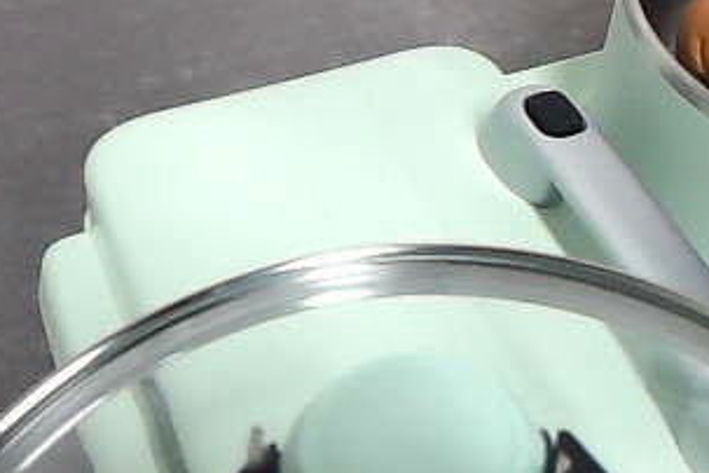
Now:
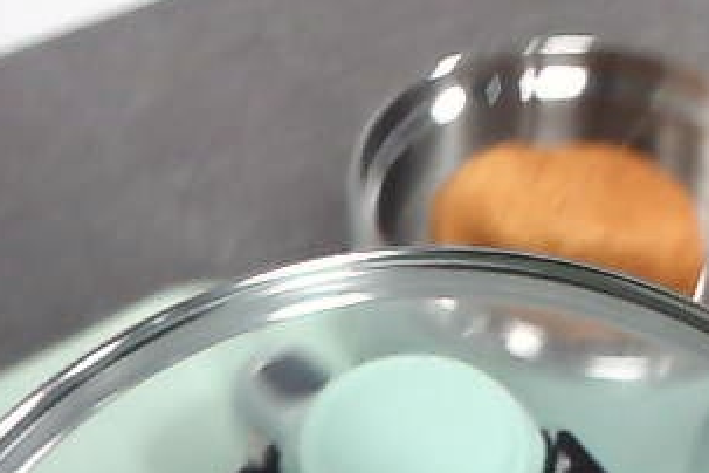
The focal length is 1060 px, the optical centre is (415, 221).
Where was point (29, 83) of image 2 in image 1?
out of view
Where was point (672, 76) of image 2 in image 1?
out of view
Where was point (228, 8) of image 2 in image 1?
out of view
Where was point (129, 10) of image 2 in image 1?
out of view
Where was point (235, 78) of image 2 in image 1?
out of view
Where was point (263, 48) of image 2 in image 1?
out of view
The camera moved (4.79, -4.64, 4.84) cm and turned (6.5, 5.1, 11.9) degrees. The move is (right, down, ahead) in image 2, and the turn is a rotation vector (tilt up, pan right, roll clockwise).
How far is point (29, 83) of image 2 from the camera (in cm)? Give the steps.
Match in image 1: out of view, so can't triangulate
Depth by eye ~ 62.0 cm
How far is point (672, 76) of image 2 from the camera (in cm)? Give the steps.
Match in image 1: out of view, so can't triangulate
Depth by eye ~ 39.3 cm
